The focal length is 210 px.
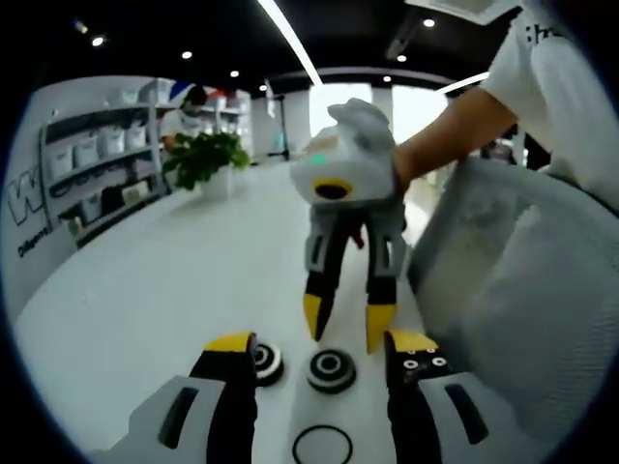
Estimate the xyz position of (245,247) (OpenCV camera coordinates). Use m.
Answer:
(-0.133, 0.019, 0.373)

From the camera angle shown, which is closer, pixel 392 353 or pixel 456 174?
pixel 392 353

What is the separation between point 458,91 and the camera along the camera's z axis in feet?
10.917

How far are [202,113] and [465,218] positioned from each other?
3.693 m

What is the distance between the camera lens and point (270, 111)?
1.755 meters

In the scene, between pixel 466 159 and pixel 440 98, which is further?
pixel 440 98

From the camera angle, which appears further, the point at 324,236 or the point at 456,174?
the point at 456,174

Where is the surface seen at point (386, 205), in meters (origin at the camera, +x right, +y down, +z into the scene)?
(0.059, -0.027, 0.163)

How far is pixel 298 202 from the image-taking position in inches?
23.82

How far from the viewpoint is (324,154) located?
122 mm

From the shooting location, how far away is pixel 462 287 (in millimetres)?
196

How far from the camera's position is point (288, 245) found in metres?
0.373

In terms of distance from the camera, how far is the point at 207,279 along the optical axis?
0.286 m

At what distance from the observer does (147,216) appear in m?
0.697

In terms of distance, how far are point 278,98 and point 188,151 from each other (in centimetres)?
155.8

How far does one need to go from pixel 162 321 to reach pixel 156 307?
37 mm

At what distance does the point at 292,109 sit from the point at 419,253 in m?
5.325
